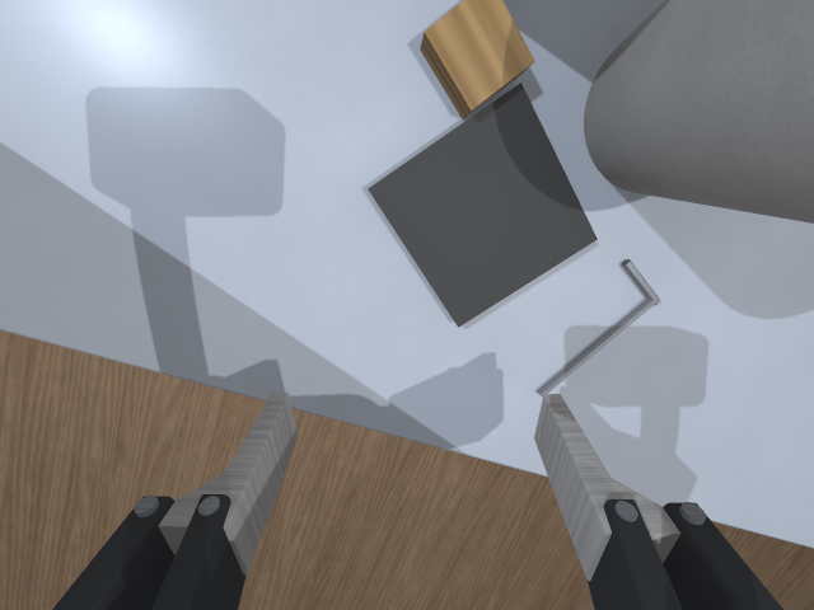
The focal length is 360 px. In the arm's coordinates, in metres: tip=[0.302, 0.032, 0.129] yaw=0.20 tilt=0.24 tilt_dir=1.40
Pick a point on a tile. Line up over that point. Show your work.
Tile: at (486, 207)
Going straight down, the gripper lands at: (409, 377)
Gap right in the image ≈ 0.029 m
Gap up in the image ≈ 0.071 m
Image right, in the arm's axes = (cos(yaw), sin(yaw)) = (cos(0.20), sin(0.20)) = (0.980, 0.199)
Image up, in the arm's axes = (-sin(yaw), cos(yaw)) = (-0.199, 0.980)
Move = gap right × image right + gap up × image up = 0.029 × (0.980, 0.199) + 0.071 × (-0.199, 0.980) = (0.014, 0.075) m
Goal = tip + move = (0.302, 0.032) + (0.014, 0.075) = (0.316, 0.107) m
Distance to move = √(0.014² + 0.075²) = 0.076 m
Lined up before moving (within 0.02 m)? 0.076 ≥ 0.02, so no
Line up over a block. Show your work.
Block: at (476, 52)
Going straight down, the gripper lands at: (409, 377)
Gap right in the image ≈ 0.021 m
Gap up in the image ≈ 0.117 m
Image right, in the arm's axes = (cos(yaw), sin(yaw)) = (cos(0.20), sin(0.20)) = (0.980, 0.199)
Image up, in the arm's axes = (-sin(yaw), cos(yaw)) = (-0.199, 0.980)
Move = gap right × image right + gap up × image up = 0.021 × (0.980, 0.199) + 0.117 × (-0.199, 0.980) = (-0.003, 0.119) m
Goal = tip + move = (0.302, 0.032) + (-0.003, 0.119) = (0.299, 0.151) m
Distance to move = √((-0.003)² + 0.119²) = 0.119 m
Lined up before moving (within 0.02 m)? 0.119 ≥ 0.02, so no
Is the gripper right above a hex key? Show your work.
Hex key: at (612, 333)
Going straight down, the gripper lands at: (409, 377)
Gap right in the image ≈ 0.087 m
Gap up in the image ≈ 0.019 m
Image right, in the arm's axes = (cos(yaw), sin(yaw)) = (cos(0.20), sin(0.20)) = (0.980, 0.199)
Image up, in the arm's axes = (-sin(yaw), cos(yaw)) = (-0.199, 0.980)
Move = gap right × image right + gap up × image up = 0.087 × (0.980, 0.199) + 0.019 × (-0.199, 0.980) = (0.081, 0.036) m
Goal = tip + move = (0.302, 0.032) + (0.081, 0.036) = (0.383, 0.068) m
Distance to move = √(0.081² + 0.036²) = 0.089 m
Lined up (within 0.02 m)? 0.089 ≥ 0.02, so no
